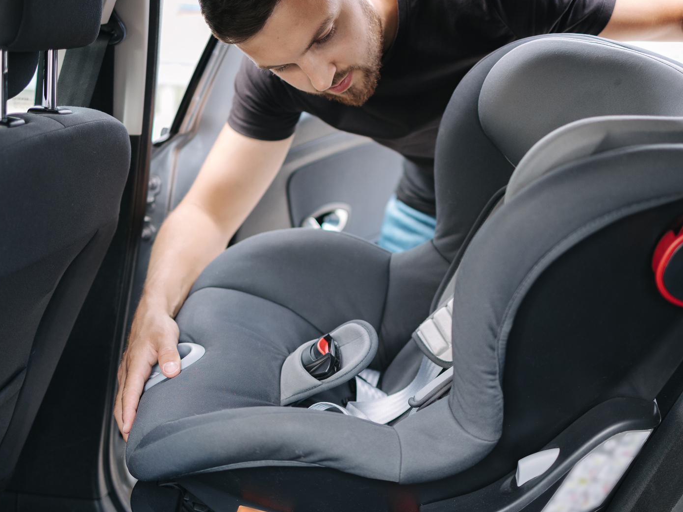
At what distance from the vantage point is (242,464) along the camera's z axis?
83cm

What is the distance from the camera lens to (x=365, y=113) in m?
1.54

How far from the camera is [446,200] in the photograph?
116 centimetres

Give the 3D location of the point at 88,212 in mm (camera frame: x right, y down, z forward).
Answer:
(-357, -61, 969)

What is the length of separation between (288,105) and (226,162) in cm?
21

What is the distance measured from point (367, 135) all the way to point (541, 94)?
2.42 ft

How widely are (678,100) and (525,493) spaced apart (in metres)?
0.54

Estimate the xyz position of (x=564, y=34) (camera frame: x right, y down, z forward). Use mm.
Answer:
(328, -326, 934)

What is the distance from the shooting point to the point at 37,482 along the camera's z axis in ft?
4.95

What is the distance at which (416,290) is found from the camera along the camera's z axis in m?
1.24

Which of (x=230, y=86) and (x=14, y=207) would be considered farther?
(x=230, y=86)

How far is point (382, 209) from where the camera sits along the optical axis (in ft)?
7.93

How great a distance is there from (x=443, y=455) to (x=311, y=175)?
1.48 metres

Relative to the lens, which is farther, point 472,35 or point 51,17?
point 472,35

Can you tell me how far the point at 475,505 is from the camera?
83 cm

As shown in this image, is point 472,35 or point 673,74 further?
point 472,35

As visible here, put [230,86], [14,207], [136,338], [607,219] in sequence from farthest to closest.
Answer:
[230,86] > [136,338] > [14,207] > [607,219]

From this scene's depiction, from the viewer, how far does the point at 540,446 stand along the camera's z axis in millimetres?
823

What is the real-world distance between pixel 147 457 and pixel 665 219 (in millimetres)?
712

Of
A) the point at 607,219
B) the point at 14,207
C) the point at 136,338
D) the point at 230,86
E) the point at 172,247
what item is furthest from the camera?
the point at 230,86

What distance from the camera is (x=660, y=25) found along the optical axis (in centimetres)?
131

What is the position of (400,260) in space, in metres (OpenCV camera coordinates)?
(0.12, 0.01, 1.28)

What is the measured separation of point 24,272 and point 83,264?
209 mm
